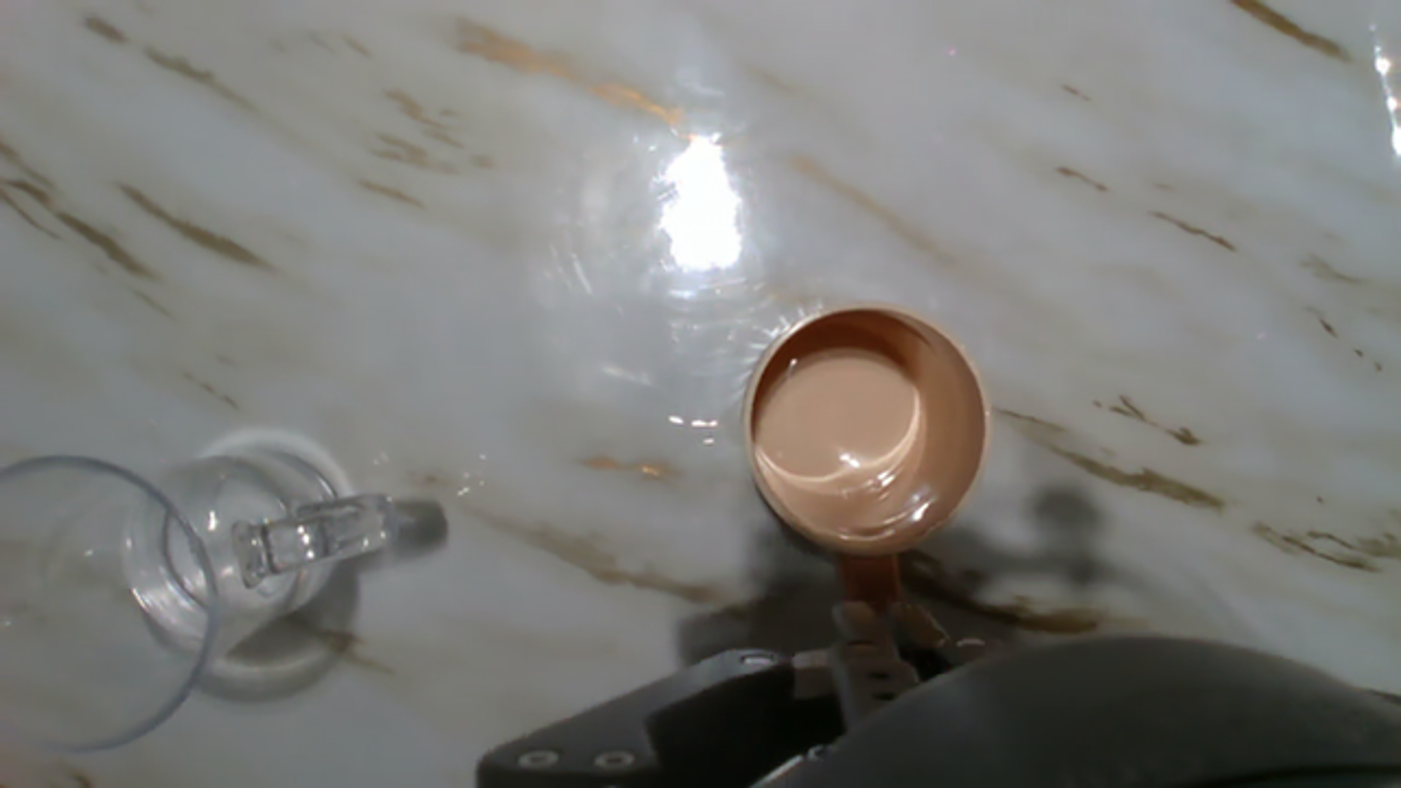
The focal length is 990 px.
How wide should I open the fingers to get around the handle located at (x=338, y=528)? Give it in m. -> 0.02
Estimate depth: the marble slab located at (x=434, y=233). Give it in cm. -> 43
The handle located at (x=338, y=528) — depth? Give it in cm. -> 36
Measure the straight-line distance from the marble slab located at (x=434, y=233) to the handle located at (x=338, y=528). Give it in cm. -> 14
